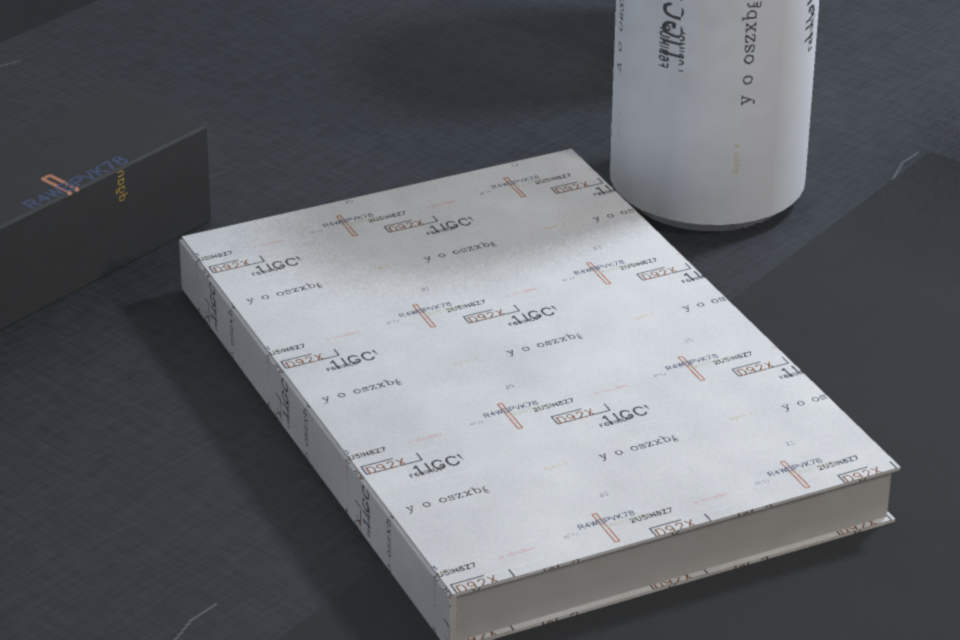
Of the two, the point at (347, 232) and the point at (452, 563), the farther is the point at (347, 232).
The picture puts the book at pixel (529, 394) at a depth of eighty-five centimetres.
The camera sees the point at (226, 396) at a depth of eighty-eight centimetres.
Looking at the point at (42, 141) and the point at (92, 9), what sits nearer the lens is the point at (42, 141).
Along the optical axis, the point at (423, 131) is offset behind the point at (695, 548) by twenty-three centimetres.
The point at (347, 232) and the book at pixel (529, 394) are eleven centimetres apart.
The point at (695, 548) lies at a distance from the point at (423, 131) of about twenty-seven centimetres.
